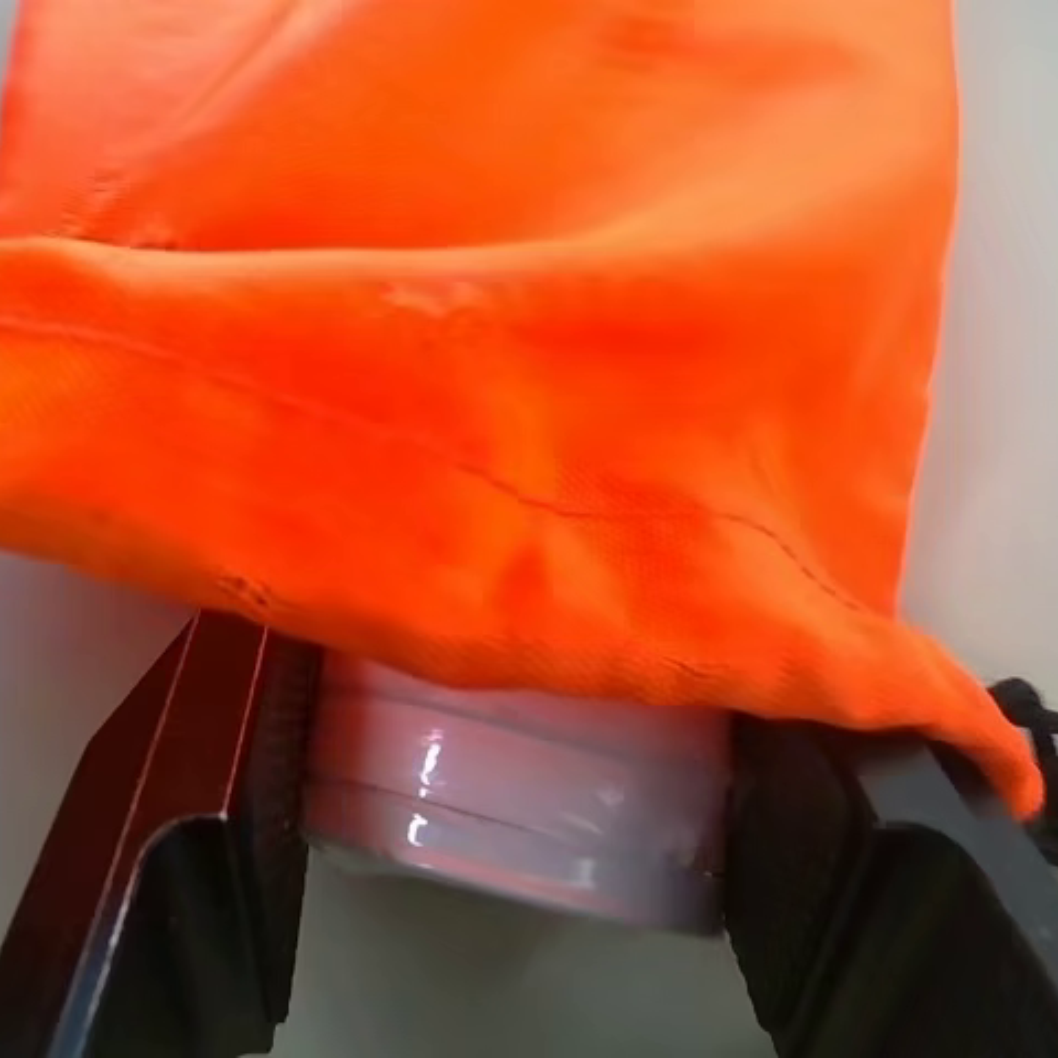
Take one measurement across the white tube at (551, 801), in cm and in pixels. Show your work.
Real size ≈ 3.5 cm
Edge pixels: (310, 766), (722, 827)
Size in the image = √((722 − 310)² + (827 − 766)²) = 416 px
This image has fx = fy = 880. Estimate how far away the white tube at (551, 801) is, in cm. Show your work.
Depth = focal length × real size ÷ size in the image = 880 × 3.5 ÷ 416 = 7.4 cm
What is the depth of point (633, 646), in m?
0.061
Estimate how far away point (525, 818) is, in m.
0.068
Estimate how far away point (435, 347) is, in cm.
6.2
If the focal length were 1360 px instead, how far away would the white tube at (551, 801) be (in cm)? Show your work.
Depth = focal length × real size ÷ size in the image = 1360 × 3.5 ÷ 416 = 11.4 cm
